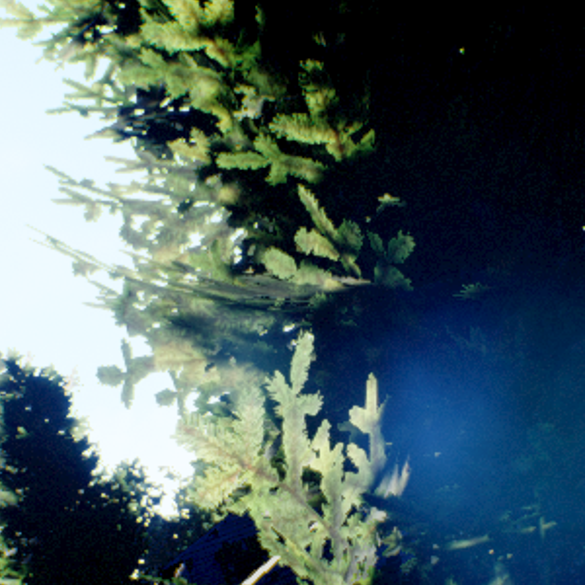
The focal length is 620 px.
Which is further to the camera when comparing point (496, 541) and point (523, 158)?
point (523, 158)

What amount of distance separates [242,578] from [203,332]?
3145 cm

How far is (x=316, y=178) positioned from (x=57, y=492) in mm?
20294

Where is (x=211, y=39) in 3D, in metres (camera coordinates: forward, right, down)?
(4.18, -0.48, -1.50)

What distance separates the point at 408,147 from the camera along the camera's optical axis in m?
3.87

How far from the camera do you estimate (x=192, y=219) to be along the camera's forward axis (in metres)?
6.33

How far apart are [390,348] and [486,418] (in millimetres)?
839

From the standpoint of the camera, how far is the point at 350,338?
3948 mm

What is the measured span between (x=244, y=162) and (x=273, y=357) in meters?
1.17

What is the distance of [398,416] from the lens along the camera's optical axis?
13.7 ft

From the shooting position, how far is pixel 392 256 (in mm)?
3347

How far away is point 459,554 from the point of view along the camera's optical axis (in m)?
3.36

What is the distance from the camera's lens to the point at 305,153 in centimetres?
434

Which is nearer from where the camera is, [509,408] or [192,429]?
[192,429]

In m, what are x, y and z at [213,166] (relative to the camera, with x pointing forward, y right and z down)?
(4.88, -0.57, -0.88)

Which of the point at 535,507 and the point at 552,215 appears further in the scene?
the point at 552,215

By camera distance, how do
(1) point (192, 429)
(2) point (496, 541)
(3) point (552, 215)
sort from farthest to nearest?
(2) point (496, 541)
(3) point (552, 215)
(1) point (192, 429)

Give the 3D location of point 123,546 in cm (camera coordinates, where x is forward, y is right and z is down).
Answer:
(2152, -606, 918)

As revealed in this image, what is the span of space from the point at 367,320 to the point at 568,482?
1.53 metres

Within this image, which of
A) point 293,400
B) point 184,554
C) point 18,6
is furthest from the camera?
point 184,554

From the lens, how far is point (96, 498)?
66.9ft

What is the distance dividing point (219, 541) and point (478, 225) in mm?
32469

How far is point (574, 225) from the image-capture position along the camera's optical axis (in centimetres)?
460
